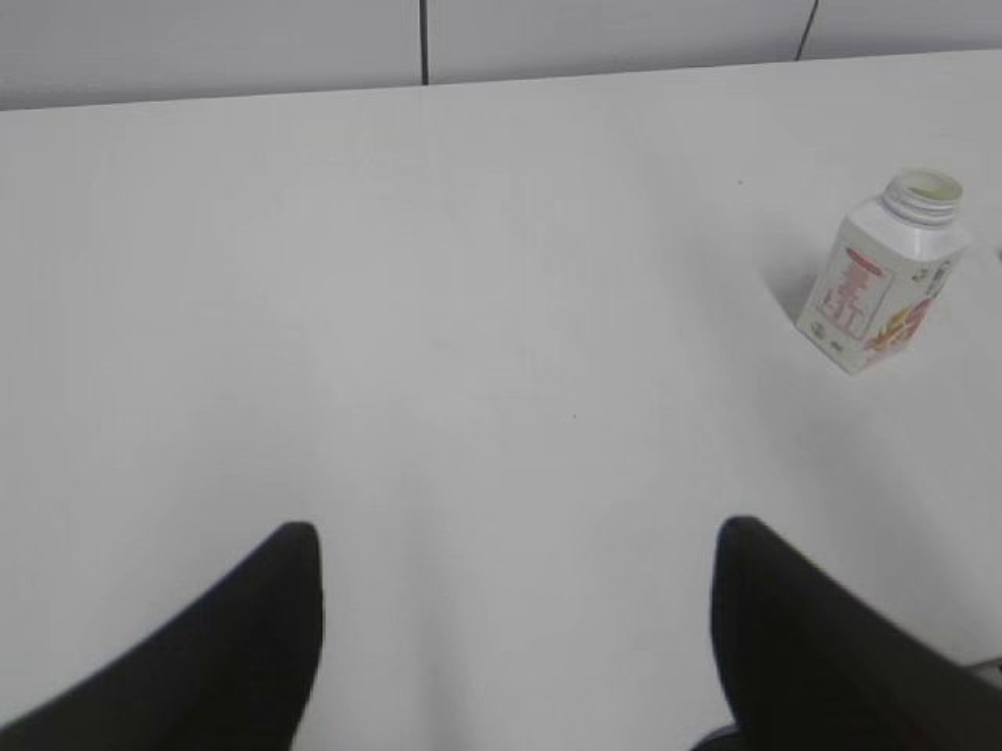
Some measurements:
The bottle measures 2.3 inches across.
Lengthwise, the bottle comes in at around 4.6 inches.
